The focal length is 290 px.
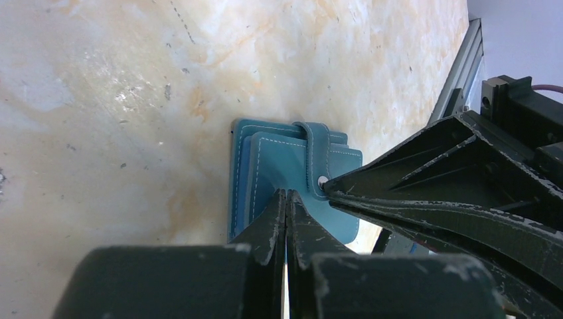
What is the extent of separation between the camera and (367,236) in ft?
0.849

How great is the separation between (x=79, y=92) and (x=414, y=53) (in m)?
0.324

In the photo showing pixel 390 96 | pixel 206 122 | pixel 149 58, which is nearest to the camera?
pixel 149 58

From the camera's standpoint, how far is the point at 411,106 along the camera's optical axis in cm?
32.2

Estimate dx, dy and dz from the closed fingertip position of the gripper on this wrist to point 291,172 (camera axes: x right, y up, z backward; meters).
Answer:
(0.003, 0.012, -0.009)

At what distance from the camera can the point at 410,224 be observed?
137 millimetres

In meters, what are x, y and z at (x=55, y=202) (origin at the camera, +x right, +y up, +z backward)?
(-0.077, -0.014, -0.094)

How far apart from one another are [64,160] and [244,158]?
73 mm

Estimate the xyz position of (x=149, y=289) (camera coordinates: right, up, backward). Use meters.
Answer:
(-0.015, -0.014, -0.030)

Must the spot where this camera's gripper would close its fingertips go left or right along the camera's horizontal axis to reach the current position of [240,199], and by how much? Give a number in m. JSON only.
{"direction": "left", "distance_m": 0.023}

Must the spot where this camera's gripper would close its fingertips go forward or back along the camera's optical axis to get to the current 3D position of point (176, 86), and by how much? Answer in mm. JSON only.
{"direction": "back", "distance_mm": 27}

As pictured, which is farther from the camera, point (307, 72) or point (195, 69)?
point (307, 72)

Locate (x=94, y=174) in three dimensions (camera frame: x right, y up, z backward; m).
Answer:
(-0.069, -0.005, -0.102)

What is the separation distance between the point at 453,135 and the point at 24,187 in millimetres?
182

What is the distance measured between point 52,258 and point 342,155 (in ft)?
0.505

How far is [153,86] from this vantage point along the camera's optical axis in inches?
4.55

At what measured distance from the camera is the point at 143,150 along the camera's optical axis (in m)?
0.114

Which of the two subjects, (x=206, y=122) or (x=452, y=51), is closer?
(x=206, y=122)

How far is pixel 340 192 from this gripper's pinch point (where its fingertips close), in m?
0.031

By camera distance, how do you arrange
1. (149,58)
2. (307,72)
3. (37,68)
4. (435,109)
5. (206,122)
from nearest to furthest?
(37,68) → (149,58) → (206,122) → (307,72) → (435,109)

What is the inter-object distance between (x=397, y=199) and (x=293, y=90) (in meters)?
0.088

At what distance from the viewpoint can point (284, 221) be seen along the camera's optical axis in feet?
0.337

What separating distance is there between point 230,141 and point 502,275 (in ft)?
0.425

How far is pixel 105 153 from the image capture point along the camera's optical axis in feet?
0.343

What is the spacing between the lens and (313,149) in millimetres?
166

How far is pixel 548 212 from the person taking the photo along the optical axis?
0.099 m
